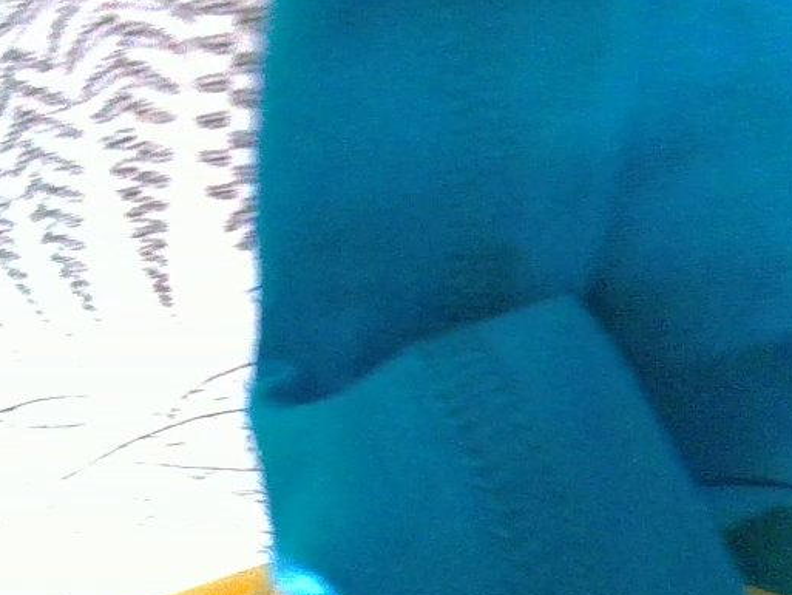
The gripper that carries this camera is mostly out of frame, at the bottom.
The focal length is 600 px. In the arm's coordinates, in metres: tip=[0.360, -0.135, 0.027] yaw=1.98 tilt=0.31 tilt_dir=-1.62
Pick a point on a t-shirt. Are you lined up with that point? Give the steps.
T-shirt: at (565, 308)
Going straight down, the gripper lands at: (478, 541)
Error right in the picture: about 0.015 m
Error up in the picture: about 0.045 m
Picture right, in the arm's axes = (cos(yaw), sin(yaw)) = (cos(1.98), sin(1.98)) = (-0.398, 0.917)
Picture up, in the arm's axes = (-sin(yaw), cos(yaw)) = (-0.917, -0.398)
Move = error right * picture right + error up * picture up = 0.015 * (-0.398, 0.917) + 0.045 * (-0.917, -0.398) = (-0.047, -0.004) m
Goal = tip + move = (0.360, -0.135) + (-0.047, -0.004) = (0.313, -0.139) m
Distance to move = sqrt((-0.047)^2 + (-0.004)^2) = 0.047 m
Lined up (within 0.02 m)? 0.047 >= 0.02, so no
